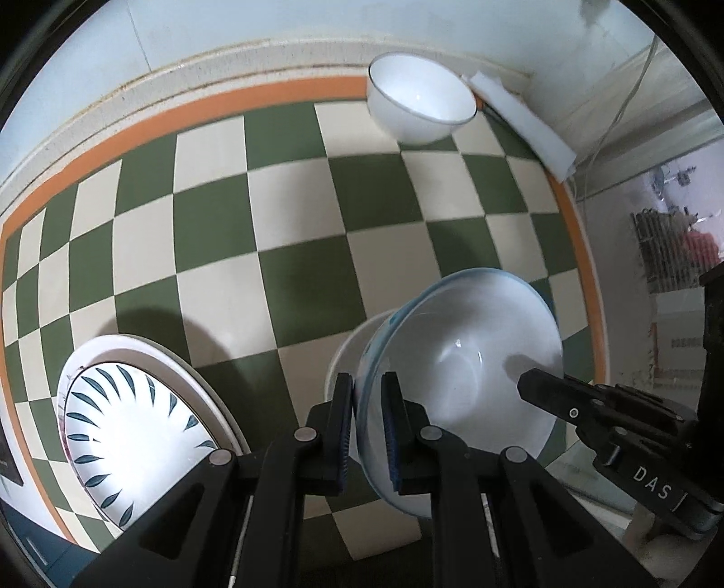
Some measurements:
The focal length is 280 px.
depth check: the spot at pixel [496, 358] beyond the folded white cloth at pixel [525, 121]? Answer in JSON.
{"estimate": false}

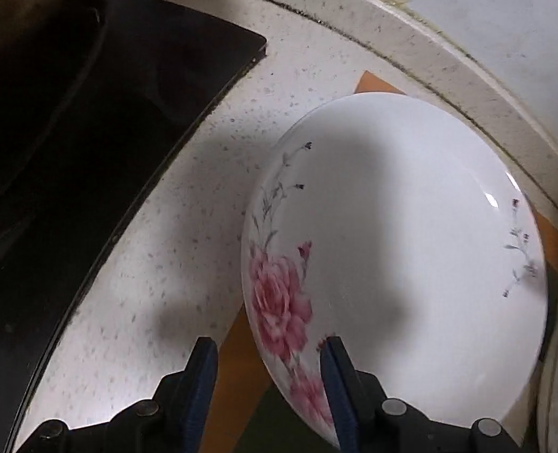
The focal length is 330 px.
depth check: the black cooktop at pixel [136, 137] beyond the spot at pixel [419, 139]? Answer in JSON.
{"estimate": false}

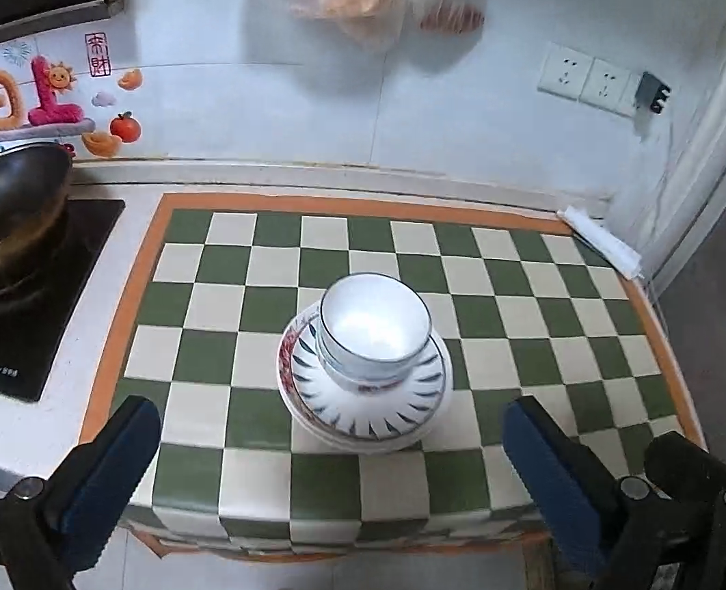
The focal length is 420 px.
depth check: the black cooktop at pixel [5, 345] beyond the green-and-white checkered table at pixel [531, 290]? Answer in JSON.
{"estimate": false}

